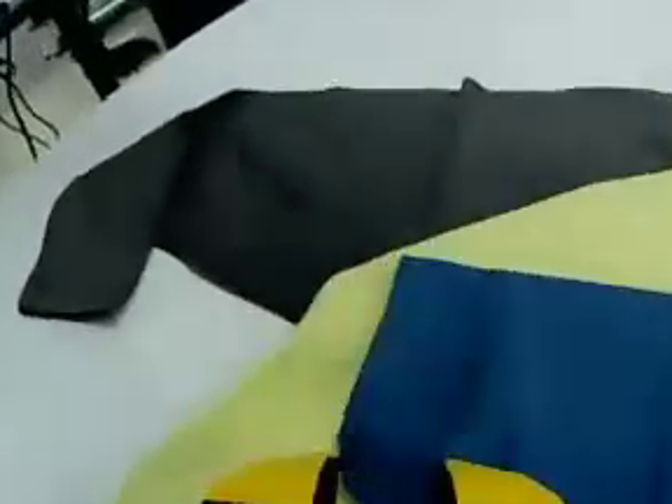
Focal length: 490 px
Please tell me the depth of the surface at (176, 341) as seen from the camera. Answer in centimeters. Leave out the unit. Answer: 19
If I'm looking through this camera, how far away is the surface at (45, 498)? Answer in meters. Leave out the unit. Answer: 0.15
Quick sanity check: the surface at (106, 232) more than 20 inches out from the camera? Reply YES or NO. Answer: NO
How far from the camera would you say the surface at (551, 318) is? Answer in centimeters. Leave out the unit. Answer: 14
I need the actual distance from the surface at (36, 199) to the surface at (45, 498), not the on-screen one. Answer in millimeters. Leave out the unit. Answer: 232
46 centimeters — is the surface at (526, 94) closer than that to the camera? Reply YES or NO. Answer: YES
